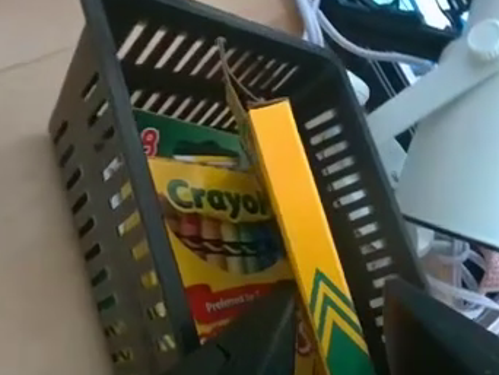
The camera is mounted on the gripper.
Q: In the photo, does the crayon box near (225, 237) appear to the left of the hand?
A: Yes.
Q: From the fingertips, how far forward (along the gripper axis) is the crayon box near (225, 237), in inches?
A: 1.4
